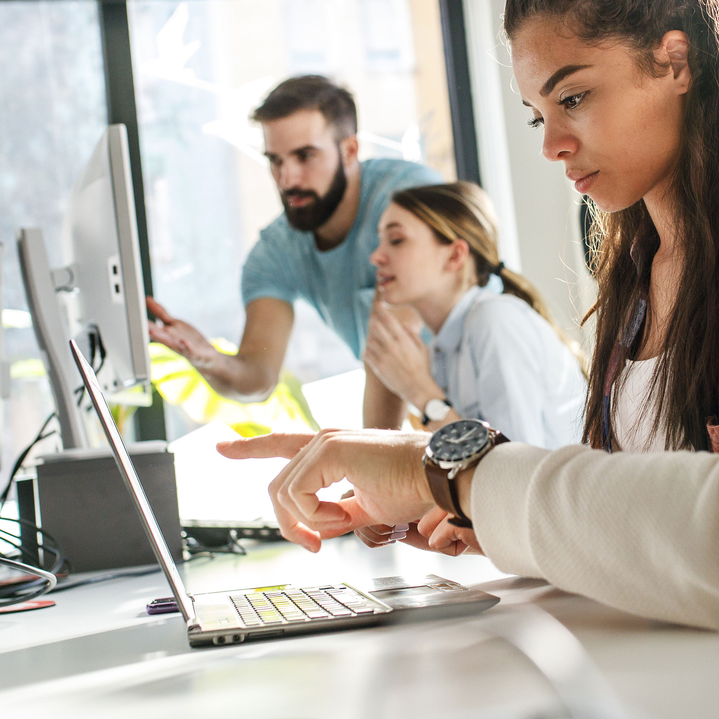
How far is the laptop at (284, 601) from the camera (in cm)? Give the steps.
Opposite edges: (72, 349), (499, 602)
Physical size: about 40.3 cm
Apparent size = sqrt((499 - 72)^2 + (602 - 349)^2) = 496 px
Focal length: about 950 px
Depth = focal length * physical size / apparent size = 950 * 40.3 / 496 = 77.2 cm
